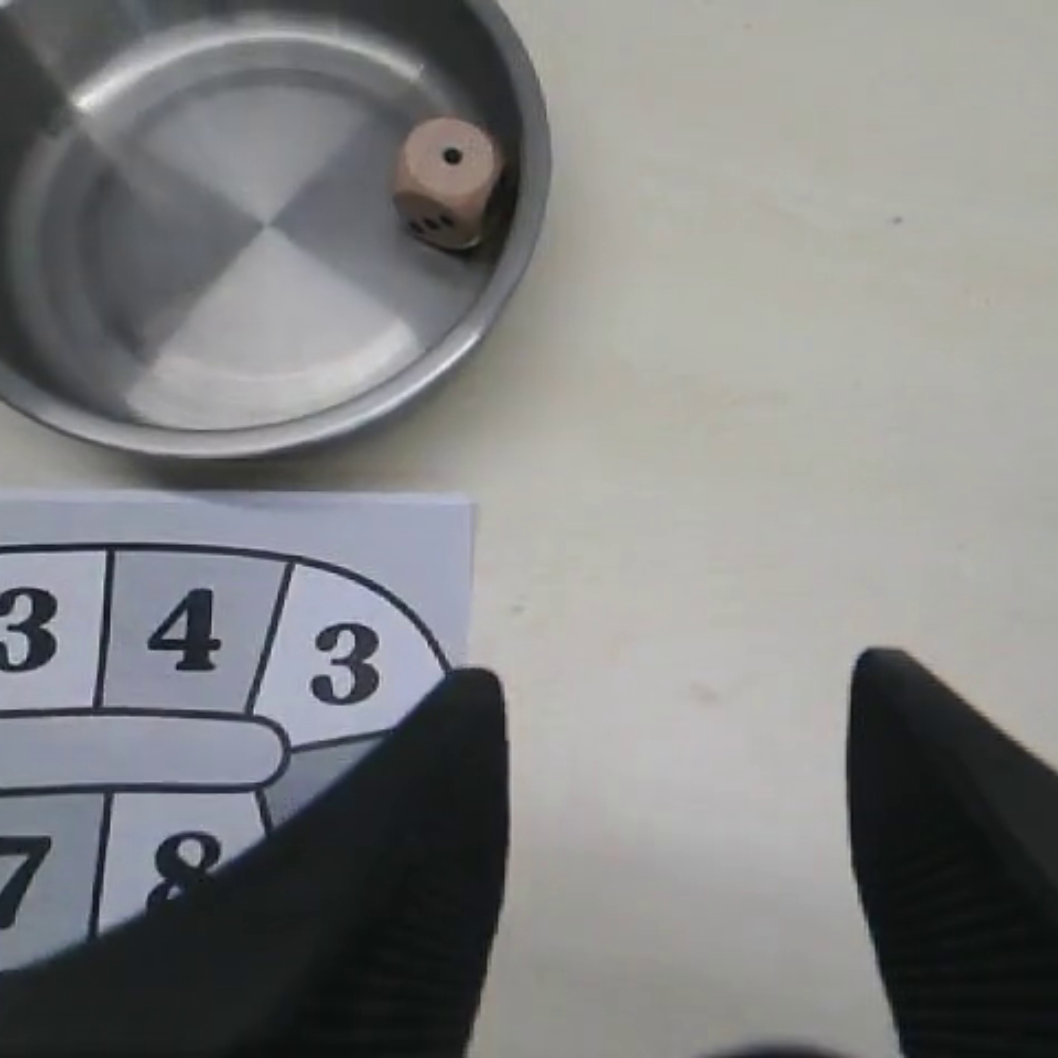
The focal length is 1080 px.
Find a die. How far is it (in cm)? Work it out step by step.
Location: (448, 164)
Edges: (429, 240), (462, 121)
Apparent span = √((462 − 429)² + (240 − 121)²) = 123 px
True span ≈ 3.7 cm
Depth = focal length × true span ÷ apparent span = 1080 × 3.7 ÷ 123 = 32.5 cm
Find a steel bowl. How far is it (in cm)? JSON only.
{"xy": [179, 270], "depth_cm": 34.1}
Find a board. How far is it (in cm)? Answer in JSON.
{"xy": [164, 671], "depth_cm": 30.9}
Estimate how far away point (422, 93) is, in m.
0.363
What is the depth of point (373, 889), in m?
0.073
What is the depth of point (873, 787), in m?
0.106
